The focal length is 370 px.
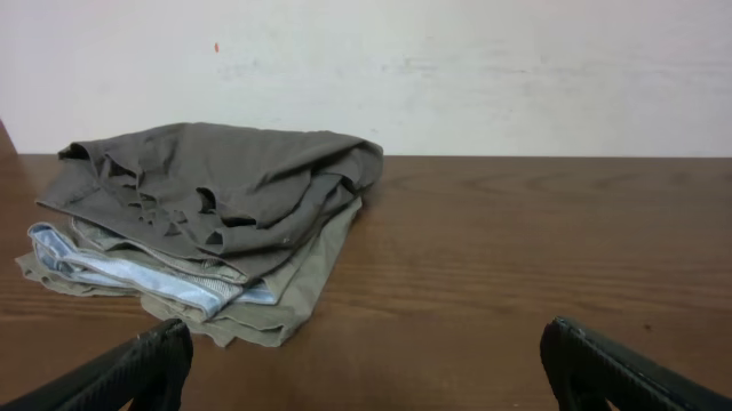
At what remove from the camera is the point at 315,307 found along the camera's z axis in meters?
0.33

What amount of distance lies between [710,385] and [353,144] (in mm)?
353

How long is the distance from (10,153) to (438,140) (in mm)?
710

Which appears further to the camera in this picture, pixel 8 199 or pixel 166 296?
pixel 8 199

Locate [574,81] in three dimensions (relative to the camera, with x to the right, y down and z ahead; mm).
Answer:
(322, -195, 578)

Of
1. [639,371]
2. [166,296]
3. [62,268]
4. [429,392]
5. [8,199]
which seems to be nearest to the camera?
[639,371]

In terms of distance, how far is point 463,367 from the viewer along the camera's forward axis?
282 millimetres

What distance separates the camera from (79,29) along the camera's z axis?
52.5 cm

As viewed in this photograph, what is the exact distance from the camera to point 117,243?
1.073 feet

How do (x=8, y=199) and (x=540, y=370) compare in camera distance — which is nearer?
(x=540, y=370)

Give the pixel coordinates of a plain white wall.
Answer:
[515, 69]

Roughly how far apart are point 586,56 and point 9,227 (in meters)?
0.80

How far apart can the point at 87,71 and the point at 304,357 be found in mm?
560

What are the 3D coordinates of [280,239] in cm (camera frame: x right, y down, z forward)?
(-7.3, 2.7, 30.6)

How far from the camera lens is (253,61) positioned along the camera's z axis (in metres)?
0.55

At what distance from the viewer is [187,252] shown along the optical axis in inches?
12.27

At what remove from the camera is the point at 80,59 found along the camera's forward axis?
1.787ft

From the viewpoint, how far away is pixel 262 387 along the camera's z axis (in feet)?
0.87
